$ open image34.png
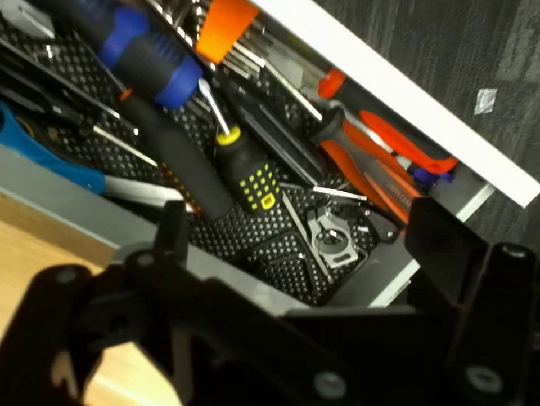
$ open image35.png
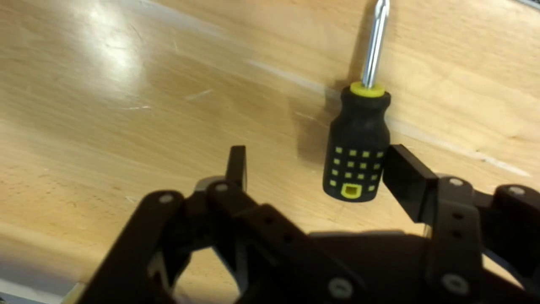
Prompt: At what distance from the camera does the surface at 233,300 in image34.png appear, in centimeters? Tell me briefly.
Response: Roughly 8.6 cm.

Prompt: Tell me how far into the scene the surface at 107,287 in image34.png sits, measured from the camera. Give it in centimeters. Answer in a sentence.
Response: It's about 9.9 cm away.

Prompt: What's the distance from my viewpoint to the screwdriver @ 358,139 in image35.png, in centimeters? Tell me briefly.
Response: Roughly 14.6 cm from the viewpoint.

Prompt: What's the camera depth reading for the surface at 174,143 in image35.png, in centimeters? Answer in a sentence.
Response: The surface at 174,143 in image35.png sits about 19.1 cm away.

